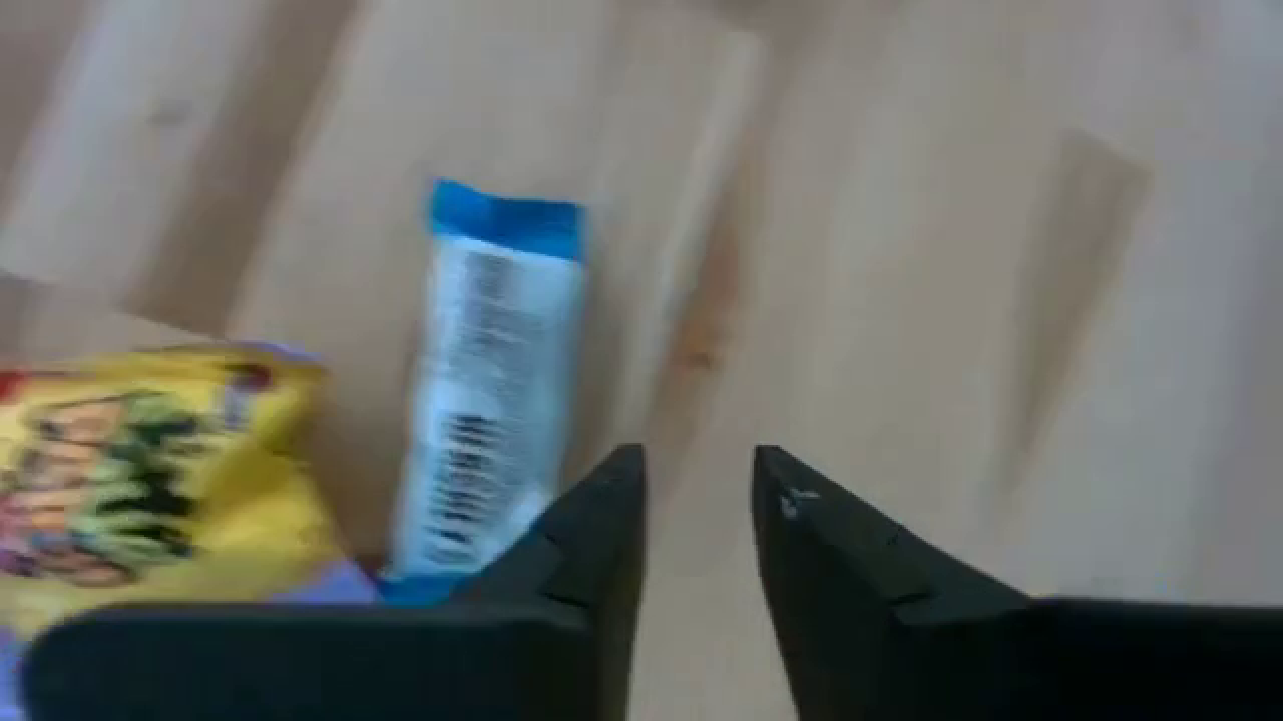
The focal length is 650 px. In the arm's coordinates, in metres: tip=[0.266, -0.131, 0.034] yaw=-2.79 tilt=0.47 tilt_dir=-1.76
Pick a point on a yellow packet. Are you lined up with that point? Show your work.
Yellow packet: at (139, 481)
Where the gripper would land: (640, 456)
Gap right in the image ≈ -0.093 m
Gap up in the image ≈ 0.000 m
Image right, in the arm's axes = (cos(yaw), sin(yaw)) = (cos(-2.79), sin(-2.79)) = (-0.939, -0.344)
Image up, in the arm's axes = (-sin(yaw), cos(yaw)) = (0.344, -0.939)
Move = gap right · image right + gap up · image up = -0.093 · (-0.939, -0.344) + 0.000 · (0.344, -0.939) = (0.087, 0.032) m
Goal = tip + move = (0.266, -0.131) + (0.087, 0.032) = (0.353, -0.099) m
Length of the move = √(0.087² + 0.032²) = 0.093 m
Lined up (within 0.02 m)? 0.093 ≥ 0.02, so no
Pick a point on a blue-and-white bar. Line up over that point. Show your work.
Blue-and-white bar: at (492, 381)
Where the gripper would land: (640, 456)
Gap right in the image ≈ -0.035 m
Gap up in the image ≈ 0.018 m
Image right, in the arm's axes = (cos(yaw), sin(yaw)) = (cos(-2.79), sin(-2.79)) = (-0.939, -0.344)
Image up, in the arm's axes = (-sin(yaw), cos(yaw)) = (0.344, -0.939)
Move = gap right · image right + gap up · image up = -0.035 · (-0.939, -0.344) + 0.018 · (0.344, -0.939) = (0.039, -0.005) m
Goal = tip + move = (0.266, -0.131) + (0.039, -0.005) = (0.305, -0.136) m
Length of the move = √(0.039² + (-0.005)²) = 0.039 m
Lined up before the move (within 0.02 m)? 0.039 ≥ 0.02, so no
